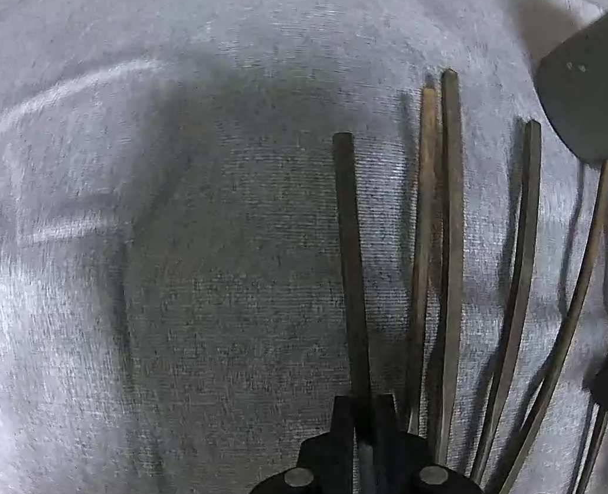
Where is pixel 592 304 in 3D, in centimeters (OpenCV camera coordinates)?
(13.4, 2.1, 12.9)

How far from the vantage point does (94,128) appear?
0.13 meters

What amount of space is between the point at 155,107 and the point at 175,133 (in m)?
0.02

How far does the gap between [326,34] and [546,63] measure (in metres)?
0.11

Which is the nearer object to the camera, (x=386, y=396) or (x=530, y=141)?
(x=386, y=396)

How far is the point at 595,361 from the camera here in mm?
126

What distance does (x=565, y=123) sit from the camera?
0.14 metres

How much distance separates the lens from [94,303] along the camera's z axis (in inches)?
4.62

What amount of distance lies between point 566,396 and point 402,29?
18.6 centimetres

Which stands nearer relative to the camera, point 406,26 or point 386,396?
point 386,396

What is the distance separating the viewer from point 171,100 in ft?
0.43

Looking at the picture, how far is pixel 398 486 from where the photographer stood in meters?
0.07

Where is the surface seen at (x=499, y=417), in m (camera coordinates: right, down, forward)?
(0.077, 0.066, 0.117)

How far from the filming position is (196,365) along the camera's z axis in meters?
0.12

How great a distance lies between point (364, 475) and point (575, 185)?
0.534ft

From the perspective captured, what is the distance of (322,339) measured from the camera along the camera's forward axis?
0.396 feet

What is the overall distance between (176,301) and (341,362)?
0.202ft

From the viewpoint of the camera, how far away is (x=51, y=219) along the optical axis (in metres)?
0.12

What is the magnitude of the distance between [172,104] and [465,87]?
122 mm

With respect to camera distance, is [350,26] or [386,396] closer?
[386,396]

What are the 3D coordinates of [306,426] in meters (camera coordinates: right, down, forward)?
(-0.001, 0.062, 0.116)
